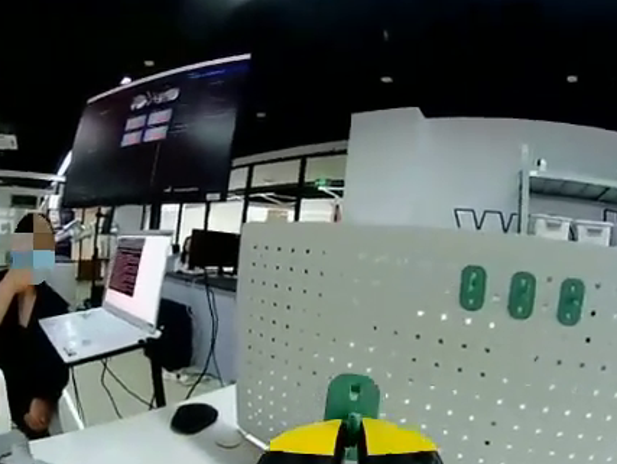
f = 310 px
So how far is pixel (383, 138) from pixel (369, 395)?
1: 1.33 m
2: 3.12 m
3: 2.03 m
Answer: 2: 3.12 m
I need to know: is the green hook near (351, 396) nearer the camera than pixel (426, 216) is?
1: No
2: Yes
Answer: 2: Yes
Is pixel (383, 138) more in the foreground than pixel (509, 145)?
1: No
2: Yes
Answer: 1: No
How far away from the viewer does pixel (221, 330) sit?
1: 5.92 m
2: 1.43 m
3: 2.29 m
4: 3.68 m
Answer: 3: 2.29 m
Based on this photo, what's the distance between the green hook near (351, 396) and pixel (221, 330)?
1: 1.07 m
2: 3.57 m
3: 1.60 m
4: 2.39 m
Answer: 4: 2.39 m
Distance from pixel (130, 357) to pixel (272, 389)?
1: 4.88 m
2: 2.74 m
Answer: 2: 2.74 m
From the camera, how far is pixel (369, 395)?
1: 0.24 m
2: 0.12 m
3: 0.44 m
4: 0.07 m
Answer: 2: 0.12 m
